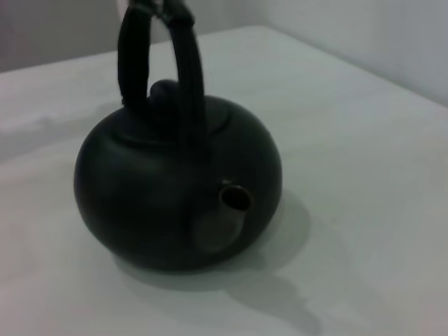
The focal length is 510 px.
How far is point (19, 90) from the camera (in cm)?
59.9
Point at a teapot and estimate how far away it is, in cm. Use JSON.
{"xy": [154, 209], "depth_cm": 27.2}
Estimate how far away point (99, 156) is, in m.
0.29
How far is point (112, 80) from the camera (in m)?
0.61
